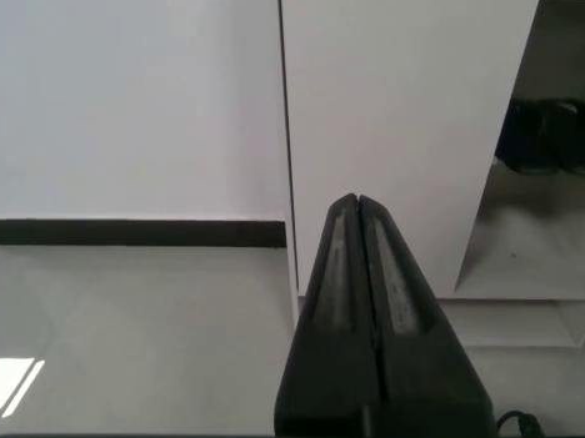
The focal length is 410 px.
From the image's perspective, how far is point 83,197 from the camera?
77.6cm

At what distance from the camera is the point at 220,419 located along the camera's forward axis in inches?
22.05

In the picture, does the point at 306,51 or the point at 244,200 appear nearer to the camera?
the point at 306,51

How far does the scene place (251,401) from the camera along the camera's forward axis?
0.578 m

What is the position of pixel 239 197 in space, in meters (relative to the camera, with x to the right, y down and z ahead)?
(-0.095, -0.039, 0.764)

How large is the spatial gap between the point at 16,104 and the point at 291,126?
19.15 inches

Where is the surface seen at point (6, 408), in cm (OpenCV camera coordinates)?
(-39.4, 26.4, 59.2)

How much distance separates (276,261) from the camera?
785 millimetres

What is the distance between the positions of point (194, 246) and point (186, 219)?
0.059 m

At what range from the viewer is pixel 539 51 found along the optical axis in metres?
0.600

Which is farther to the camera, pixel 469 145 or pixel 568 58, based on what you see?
pixel 568 58

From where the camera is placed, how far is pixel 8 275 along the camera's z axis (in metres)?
0.784

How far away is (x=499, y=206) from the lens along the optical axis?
2.343 feet

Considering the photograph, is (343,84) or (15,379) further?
(15,379)

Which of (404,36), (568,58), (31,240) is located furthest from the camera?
(31,240)

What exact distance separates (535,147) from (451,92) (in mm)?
177

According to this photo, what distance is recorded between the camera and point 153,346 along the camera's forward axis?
656mm

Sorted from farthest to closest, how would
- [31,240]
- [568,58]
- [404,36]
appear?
1. [31,240]
2. [568,58]
3. [404,36]

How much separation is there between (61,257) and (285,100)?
24.69 inches

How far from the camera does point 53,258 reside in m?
0.810

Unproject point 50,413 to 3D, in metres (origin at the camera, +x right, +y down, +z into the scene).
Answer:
(-0.332, 0.269, 0.583)

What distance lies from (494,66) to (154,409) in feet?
1.953

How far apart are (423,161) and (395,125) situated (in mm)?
54
